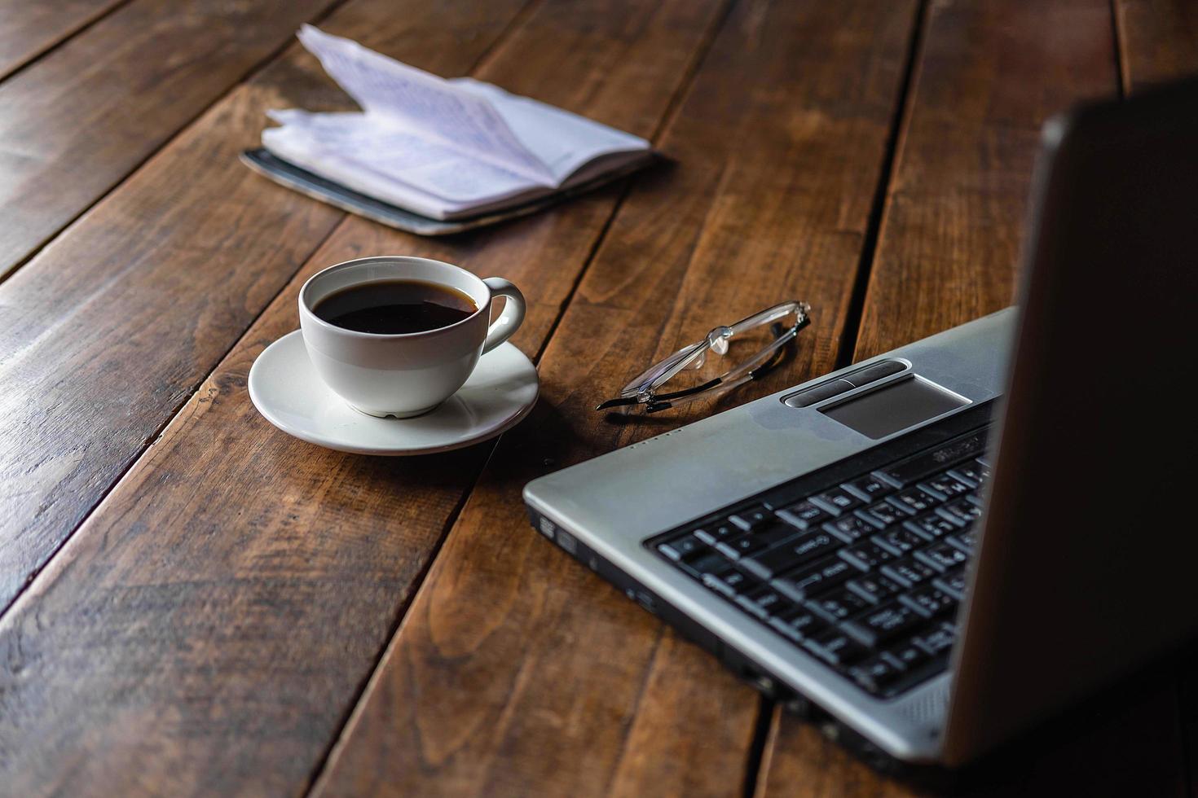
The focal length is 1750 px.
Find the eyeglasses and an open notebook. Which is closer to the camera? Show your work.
Eyeglasses: pixel (718, 347), depth ≈ 94.1 cm
Open notebook: pixel (441, 140), depth ≈ 117.1 cm
Comparison: 94.1 < 117.1
Answer: eyeglasses
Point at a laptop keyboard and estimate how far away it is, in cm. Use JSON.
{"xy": [853, 563], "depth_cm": 72.2}
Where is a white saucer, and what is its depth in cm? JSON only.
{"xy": [390, 436], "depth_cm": 83.4}
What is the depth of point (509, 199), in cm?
109.9
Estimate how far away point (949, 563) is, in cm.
72.5
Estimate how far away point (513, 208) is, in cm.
110.6
